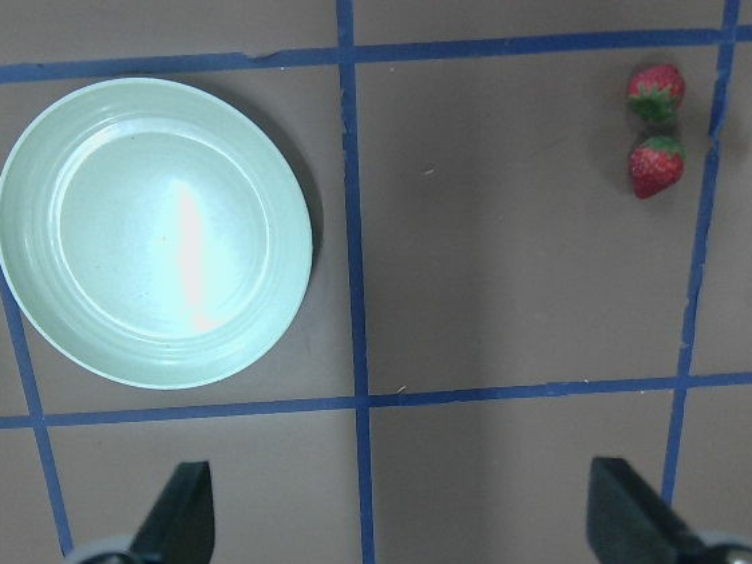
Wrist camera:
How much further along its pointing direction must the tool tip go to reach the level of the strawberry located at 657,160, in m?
0.254
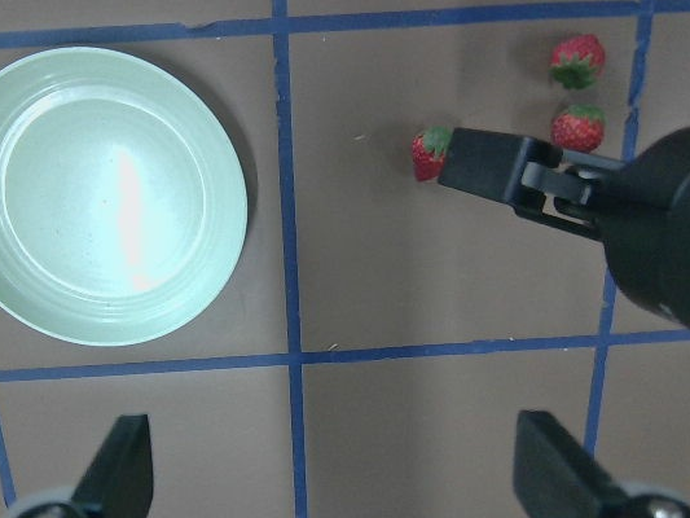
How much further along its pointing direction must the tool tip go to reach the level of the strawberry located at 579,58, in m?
0.249
